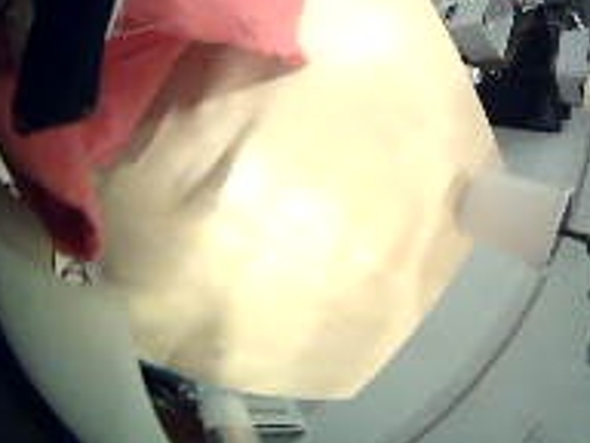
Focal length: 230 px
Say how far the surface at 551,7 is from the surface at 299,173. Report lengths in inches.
Just about 73.7 in.
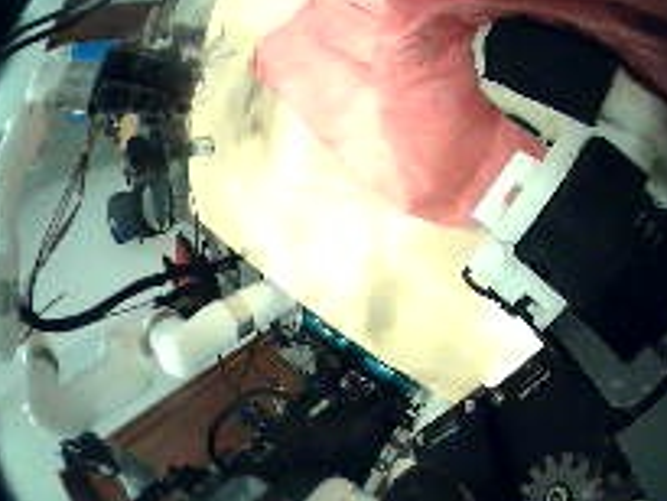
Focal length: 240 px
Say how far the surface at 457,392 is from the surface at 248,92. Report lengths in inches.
Just about 25.8 in.
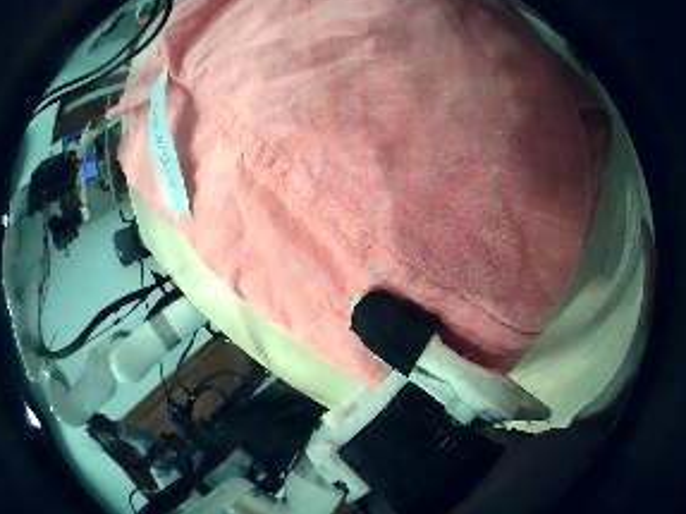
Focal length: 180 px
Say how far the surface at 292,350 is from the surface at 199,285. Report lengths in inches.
Just about 7.8 in.
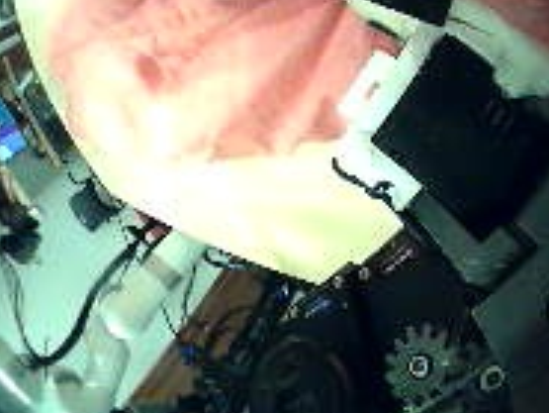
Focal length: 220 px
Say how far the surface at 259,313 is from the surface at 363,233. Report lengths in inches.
Just about 13.2 in.
